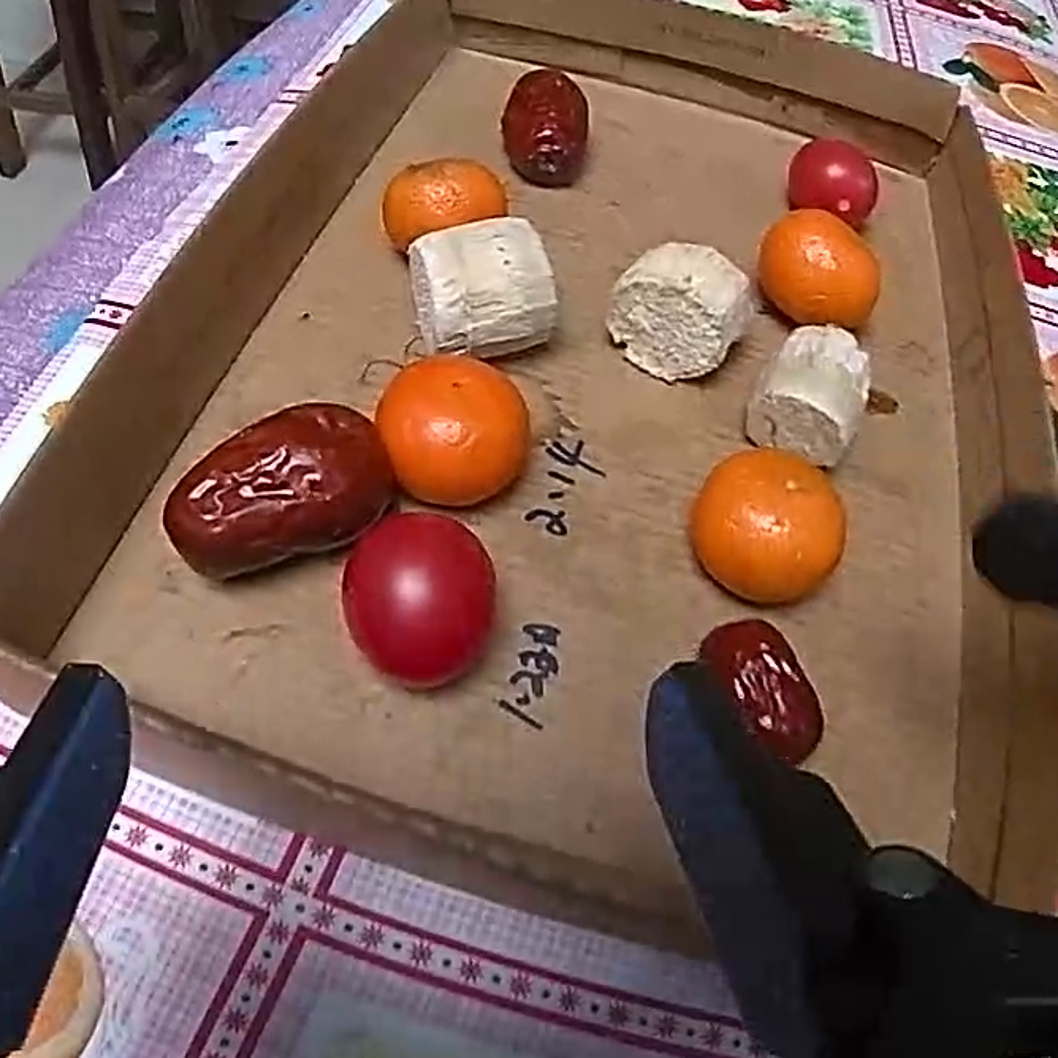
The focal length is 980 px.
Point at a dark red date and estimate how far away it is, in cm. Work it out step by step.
Pixel: (296, 479)
Endpoints: (163, 527), (385, 453)
Apparent size = √((385 - 163)² + (527 - 453)²) = 234 px
Real size ≈ 4.8 cm
Depth = focal length · real size / apparent size = 980 · 4.8 / 234 = 20.1 cm
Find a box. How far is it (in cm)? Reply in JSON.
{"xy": [940, 686], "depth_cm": 18.8}
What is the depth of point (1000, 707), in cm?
17.1
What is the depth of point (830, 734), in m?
0.182
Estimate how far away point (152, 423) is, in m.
0.220
